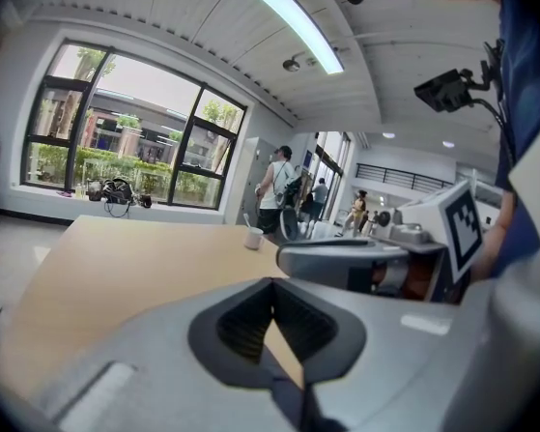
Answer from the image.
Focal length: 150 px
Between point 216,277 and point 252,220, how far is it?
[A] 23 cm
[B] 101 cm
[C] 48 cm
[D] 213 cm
D
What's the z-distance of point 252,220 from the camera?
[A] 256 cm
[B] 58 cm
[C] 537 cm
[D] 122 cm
A
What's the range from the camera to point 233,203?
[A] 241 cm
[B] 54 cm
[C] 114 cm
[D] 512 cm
A
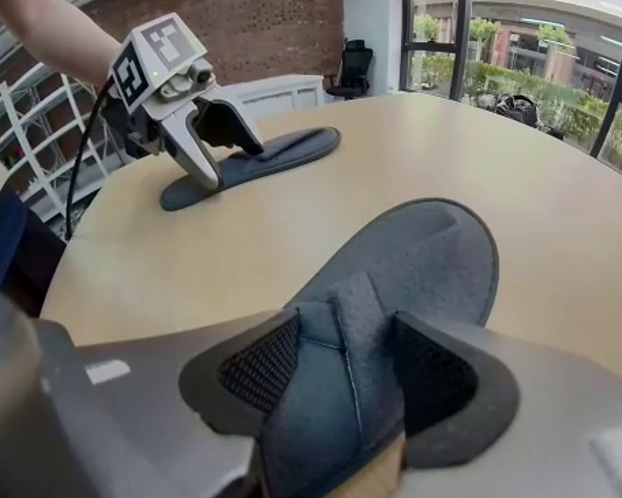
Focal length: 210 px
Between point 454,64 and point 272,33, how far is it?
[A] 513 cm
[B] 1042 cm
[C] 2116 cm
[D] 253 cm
D
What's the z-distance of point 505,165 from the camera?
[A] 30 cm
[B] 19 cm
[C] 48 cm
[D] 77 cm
B
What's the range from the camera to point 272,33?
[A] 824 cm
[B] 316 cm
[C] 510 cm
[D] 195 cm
D
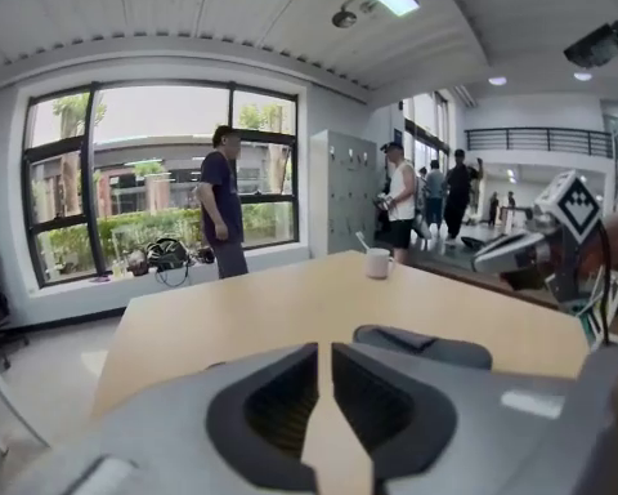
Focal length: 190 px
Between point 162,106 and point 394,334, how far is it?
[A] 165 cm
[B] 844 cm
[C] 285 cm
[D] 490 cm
C
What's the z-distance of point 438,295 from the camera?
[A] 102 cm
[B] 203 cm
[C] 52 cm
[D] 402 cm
C
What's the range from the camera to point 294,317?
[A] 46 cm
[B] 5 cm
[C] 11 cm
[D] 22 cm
A
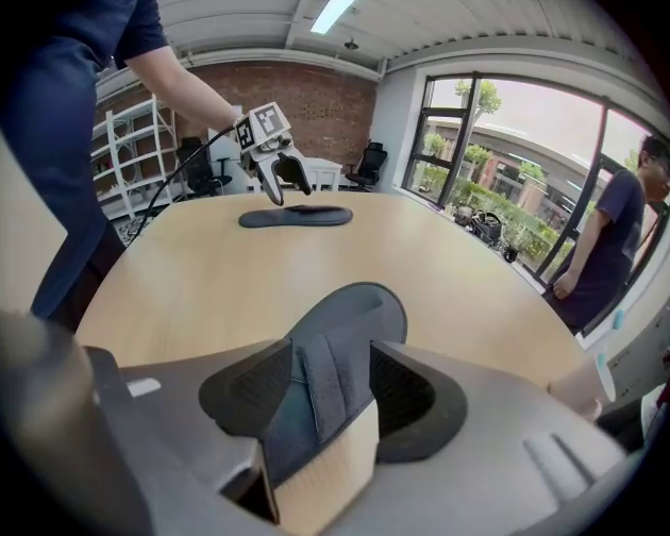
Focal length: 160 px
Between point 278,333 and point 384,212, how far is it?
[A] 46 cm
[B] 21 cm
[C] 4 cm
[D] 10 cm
A
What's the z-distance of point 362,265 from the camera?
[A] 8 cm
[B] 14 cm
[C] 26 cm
C
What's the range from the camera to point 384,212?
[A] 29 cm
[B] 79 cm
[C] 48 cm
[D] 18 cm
C
